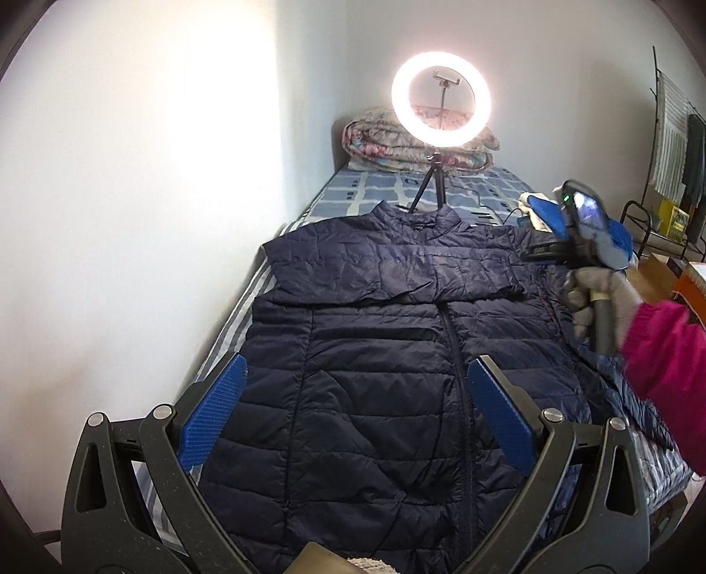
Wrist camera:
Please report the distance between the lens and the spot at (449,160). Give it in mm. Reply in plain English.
Seen from the camera, the spot at (449,160) lies at a depth of 1149 mm.

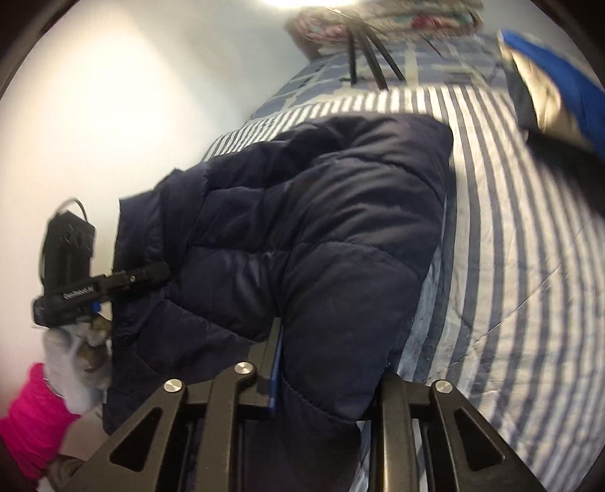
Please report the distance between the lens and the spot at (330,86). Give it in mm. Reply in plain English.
Seen from the camera, the spot at (330,86) lies at a depth of 433 mm.

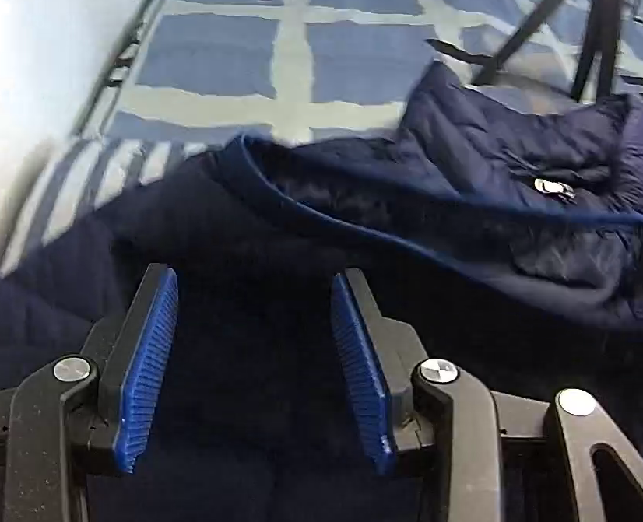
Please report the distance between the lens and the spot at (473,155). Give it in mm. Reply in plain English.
Seen from the camera, the spot at (473,155) lies at a depth of 256 mm.

